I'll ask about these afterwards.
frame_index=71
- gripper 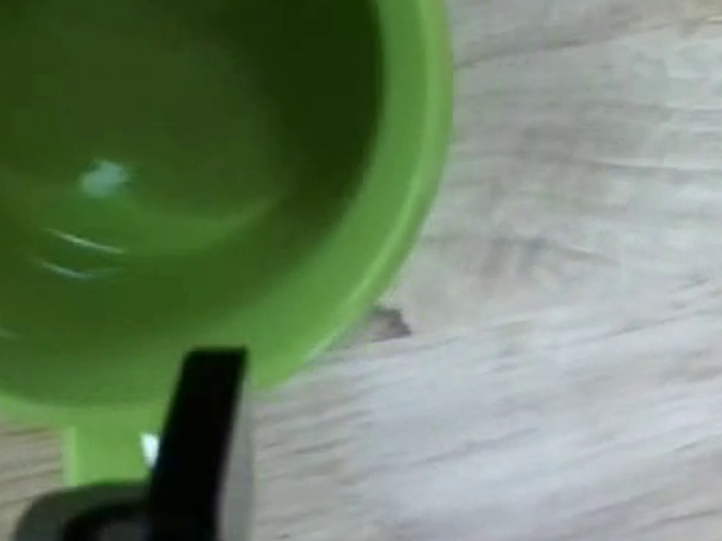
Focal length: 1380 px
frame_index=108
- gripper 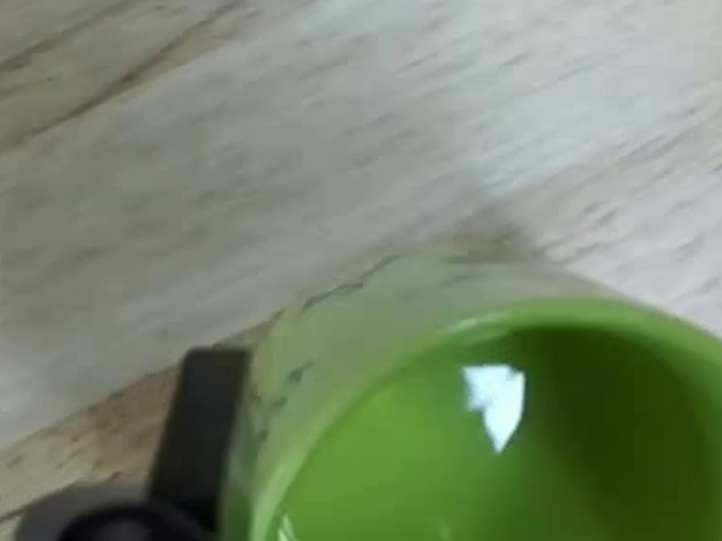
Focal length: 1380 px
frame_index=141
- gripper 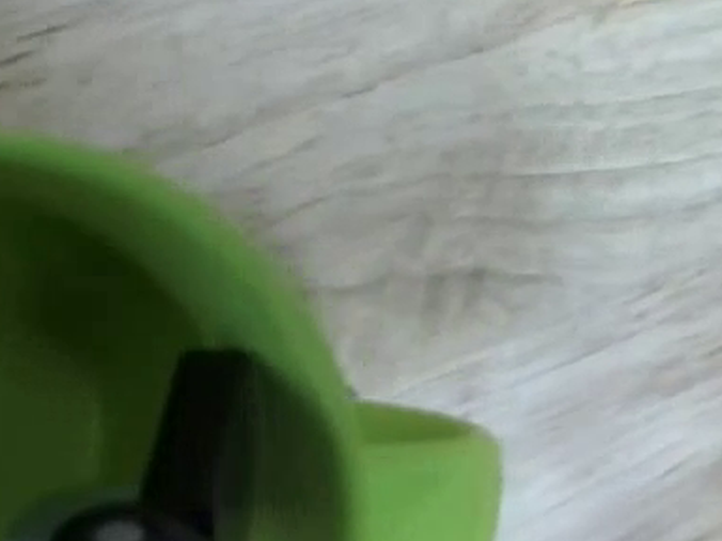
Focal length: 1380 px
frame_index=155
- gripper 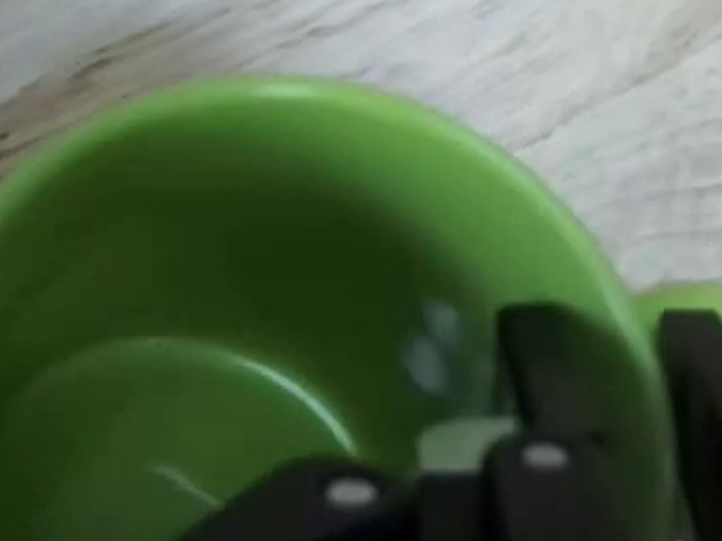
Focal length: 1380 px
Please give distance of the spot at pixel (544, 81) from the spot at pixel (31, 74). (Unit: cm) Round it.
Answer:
They're about 9 centimeters apart.
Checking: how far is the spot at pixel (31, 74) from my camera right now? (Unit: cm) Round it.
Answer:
The depth is 23 centimeters.
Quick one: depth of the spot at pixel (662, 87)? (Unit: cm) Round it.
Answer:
26 centimeters or so.
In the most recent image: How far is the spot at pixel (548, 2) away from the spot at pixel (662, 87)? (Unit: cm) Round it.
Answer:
About 3 centimeters apart.
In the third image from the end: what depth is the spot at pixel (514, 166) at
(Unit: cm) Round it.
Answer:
Looks like 27 centimeters.
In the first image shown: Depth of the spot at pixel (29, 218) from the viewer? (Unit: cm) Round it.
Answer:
25 centimeters or so.
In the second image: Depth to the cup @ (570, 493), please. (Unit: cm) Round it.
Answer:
The depth is 27 centimeters.
